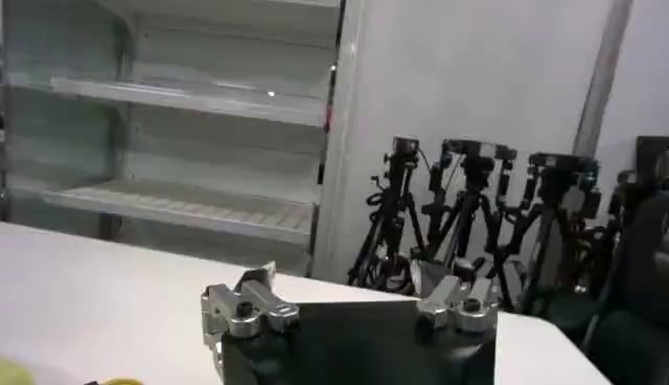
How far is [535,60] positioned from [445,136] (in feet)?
1.60

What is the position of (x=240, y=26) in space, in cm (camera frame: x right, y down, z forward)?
(-38.4, -67.7, 135.5)

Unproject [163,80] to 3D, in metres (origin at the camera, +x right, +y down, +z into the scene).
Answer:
(-0.729, -0.495, 1.432)

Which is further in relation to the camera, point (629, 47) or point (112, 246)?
point (629, 47)

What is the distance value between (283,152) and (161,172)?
545mm

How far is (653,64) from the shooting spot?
1444 millimetres

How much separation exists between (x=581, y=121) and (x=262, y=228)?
143.1 centimetres

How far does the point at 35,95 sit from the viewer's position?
3.550 ft

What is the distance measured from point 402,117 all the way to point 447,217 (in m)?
0.53

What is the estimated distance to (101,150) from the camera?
4.616ft

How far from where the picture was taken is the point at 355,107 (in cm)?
152.7

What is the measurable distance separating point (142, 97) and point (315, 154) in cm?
63.3

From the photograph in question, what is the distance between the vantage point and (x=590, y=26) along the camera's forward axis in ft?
4.69

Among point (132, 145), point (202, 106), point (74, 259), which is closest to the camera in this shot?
point (74, 259)

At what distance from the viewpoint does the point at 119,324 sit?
0.40 metres

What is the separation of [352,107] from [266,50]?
0.43 metres

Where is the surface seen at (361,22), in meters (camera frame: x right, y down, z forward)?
(0.095, -0.741, 1.449)

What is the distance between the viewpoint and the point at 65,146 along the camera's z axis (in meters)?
1.22

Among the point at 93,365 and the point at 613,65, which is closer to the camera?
the point at 93,365

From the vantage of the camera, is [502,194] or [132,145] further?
[132,145]

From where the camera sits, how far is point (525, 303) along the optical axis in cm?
110.9

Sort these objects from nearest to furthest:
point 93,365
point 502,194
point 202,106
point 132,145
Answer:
1. point 93,365
2. point 202,106
3. point 502,194
4. point 132,145

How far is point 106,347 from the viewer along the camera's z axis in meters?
0.36
